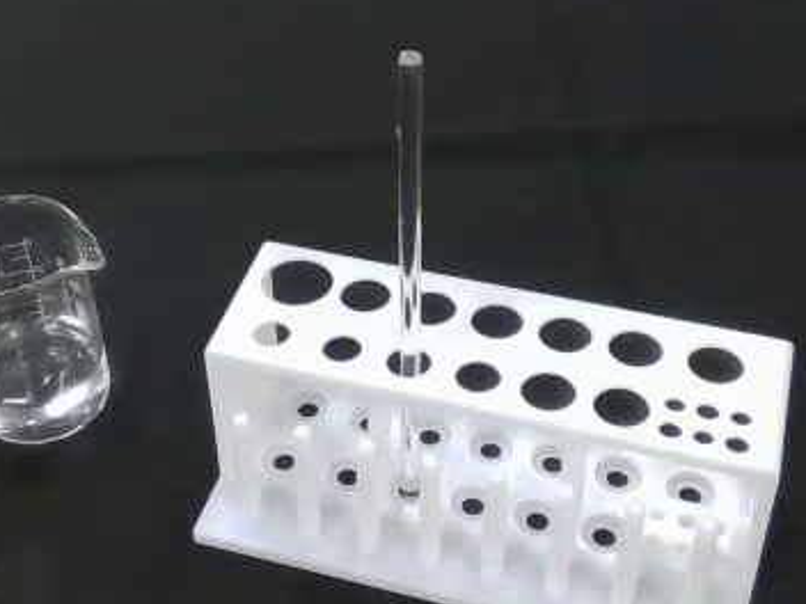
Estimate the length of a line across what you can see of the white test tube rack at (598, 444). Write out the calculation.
Physical span: about 22.7 cm
Opposite edges: (210, 401), (770, 511)
Apparent span = sqrt((770 - 210)^2 + (511 - 401)^2) = 571 px
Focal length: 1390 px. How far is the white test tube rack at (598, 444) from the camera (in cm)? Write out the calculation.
Distance from the camera = focal length * physical span / apparent span = 1390 * 22.7 / 571 = 55.3 cm
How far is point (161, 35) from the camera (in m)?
0.908
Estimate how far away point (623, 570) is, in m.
0.552
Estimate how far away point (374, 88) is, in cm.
85.6
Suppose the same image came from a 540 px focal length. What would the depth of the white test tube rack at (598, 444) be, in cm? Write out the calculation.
Distance from the camera = focal length * physical span / apparent span = 540 * 22.7 / 571 = 21.5 cm
